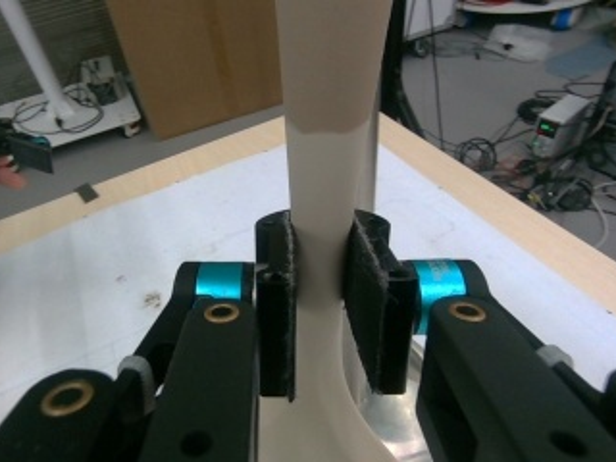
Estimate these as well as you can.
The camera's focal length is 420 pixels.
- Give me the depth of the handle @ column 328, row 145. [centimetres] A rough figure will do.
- about 9 cm
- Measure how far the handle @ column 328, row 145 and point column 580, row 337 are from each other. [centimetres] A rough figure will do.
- about 35 cm
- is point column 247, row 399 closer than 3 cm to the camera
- no
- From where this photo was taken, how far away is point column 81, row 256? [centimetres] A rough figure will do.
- about 45 cm
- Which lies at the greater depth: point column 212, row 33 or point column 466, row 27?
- point column 466, row 27
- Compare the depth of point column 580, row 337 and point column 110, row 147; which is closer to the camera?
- point column 580, row 337
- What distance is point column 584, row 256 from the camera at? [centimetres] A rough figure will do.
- about 41 cm
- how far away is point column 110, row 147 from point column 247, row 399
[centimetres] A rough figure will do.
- about 211 cm
